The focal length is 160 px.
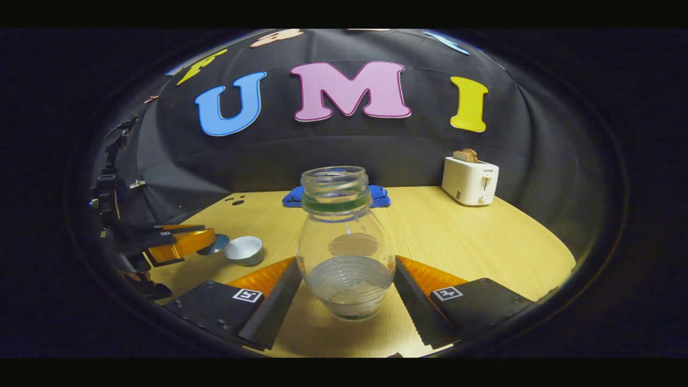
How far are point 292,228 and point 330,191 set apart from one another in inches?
14.53

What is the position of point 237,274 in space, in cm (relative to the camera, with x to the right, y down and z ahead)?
(-21.4, 15.5, 23.8)

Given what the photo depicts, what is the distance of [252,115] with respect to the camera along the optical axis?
0.433 metres

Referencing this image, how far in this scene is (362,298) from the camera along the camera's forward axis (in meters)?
0.102

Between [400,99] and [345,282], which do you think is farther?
[400,99]

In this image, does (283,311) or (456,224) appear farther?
(456,224)

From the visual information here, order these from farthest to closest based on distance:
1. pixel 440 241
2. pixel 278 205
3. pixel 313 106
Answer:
1. pixel 278 205
2. pixel 313 106
3. pixel 440 241

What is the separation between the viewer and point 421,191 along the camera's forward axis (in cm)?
58.9

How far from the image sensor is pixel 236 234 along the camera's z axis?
39.0 cm

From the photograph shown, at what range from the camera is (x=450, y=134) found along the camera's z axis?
17.54 inches

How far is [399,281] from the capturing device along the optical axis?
111mm

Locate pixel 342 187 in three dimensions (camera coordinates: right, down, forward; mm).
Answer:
(-1, -11, 83)

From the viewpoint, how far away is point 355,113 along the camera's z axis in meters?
0.434

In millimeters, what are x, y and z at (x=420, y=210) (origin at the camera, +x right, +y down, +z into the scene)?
(232, 14, 458)

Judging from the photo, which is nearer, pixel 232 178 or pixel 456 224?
pixel 456 224

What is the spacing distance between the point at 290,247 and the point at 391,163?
46.8 cm

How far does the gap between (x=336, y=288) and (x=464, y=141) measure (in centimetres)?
70.9

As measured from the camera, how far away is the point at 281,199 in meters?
0.598

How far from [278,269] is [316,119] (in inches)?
19.83

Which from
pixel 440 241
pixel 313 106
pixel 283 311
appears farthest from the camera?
pixel 313 106

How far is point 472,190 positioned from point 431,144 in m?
0.239

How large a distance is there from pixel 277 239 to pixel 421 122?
1.987ft

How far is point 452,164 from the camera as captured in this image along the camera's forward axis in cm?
47.9
